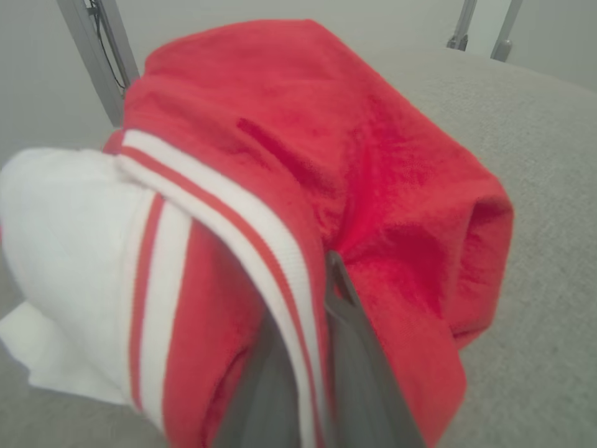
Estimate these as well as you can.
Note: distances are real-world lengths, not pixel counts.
### Give an estimate of the distance between pixel (x=549, y=348) and pixel (x=571, y=126).
about 28.3 cm

### Let me check the distance from pixel (x=584, y=322) to pixel (x=34, y=45).
about 60.8 cm

### Compute the depth of pixel (x=555, y=213) in camera coordinates.
about 20.3 cm

### How far off is pixel (x=518, y=161) from pixel (x=555, y=213)?
about 6.4 cm

